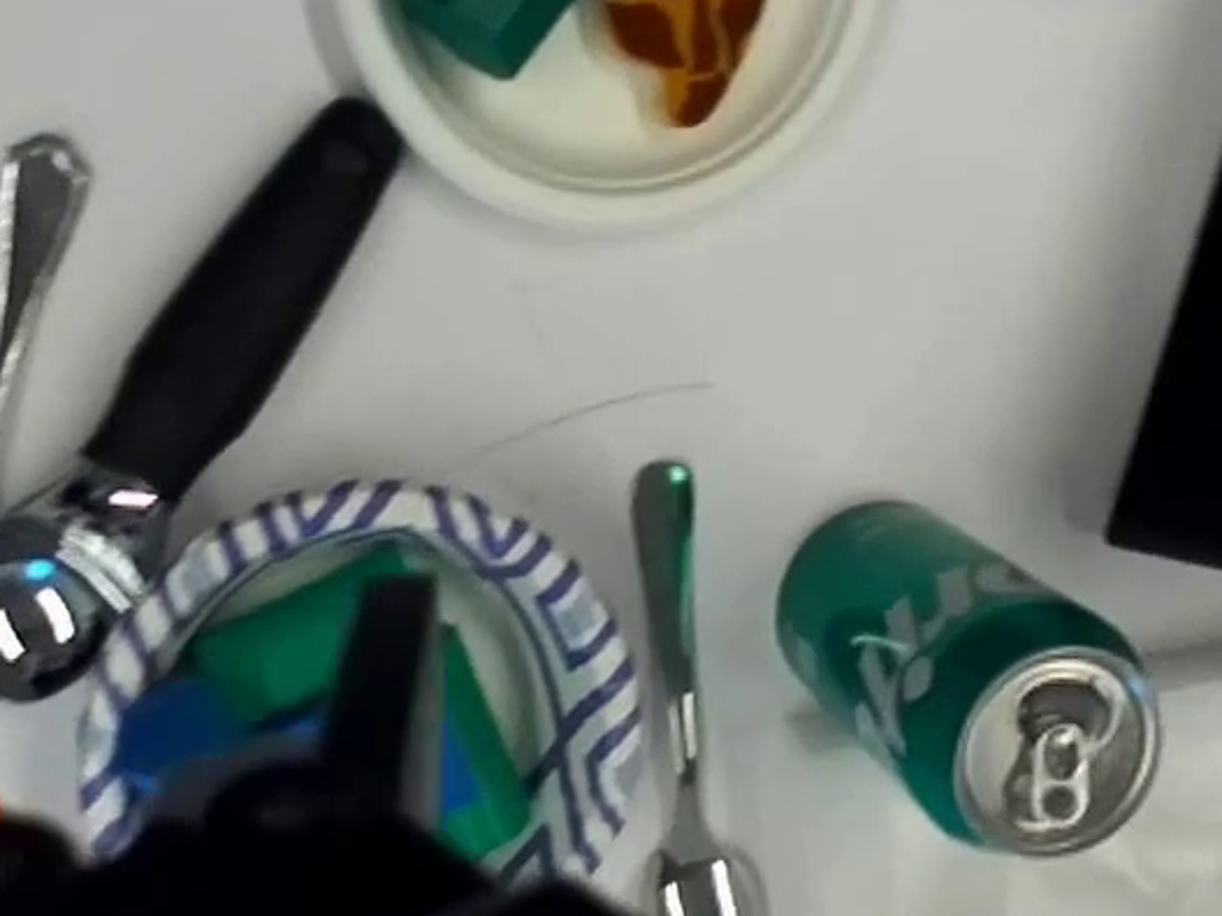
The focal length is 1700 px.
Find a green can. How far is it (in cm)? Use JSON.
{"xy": [965, 678], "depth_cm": 40.2}
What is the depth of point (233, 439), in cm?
44.3
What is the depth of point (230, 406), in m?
0.436
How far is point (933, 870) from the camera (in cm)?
53.3
